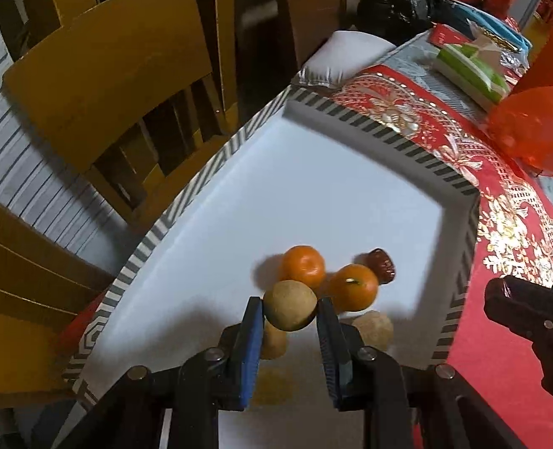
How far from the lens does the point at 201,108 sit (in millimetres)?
632

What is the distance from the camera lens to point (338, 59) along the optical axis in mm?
619

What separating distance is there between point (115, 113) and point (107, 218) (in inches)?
12.61

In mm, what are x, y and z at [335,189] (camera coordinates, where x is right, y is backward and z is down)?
(53, -226, -32)

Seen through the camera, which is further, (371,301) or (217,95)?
(217,95)

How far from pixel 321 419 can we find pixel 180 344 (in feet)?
0.381

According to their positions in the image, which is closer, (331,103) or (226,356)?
(226,356)

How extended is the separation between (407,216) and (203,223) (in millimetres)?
183

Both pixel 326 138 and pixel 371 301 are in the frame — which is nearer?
pixel 371 301

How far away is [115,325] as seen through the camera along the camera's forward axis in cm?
16.1

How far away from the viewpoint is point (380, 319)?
0.160m

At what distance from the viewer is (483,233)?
0.723ft

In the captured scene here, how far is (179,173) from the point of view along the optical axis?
1.942 feet

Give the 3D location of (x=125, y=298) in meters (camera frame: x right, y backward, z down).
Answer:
(-0.113, -0.163, 0.053)

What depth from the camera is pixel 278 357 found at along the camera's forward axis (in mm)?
151

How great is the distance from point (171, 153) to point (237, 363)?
2.540 ft

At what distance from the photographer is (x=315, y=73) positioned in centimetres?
64.3

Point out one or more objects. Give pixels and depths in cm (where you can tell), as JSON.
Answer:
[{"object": "red plastic bag", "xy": [544, 127]}, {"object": "white tray", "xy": [334, 181], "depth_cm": 23.0}, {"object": "tan longan", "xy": [290, 305], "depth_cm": 10.8}]
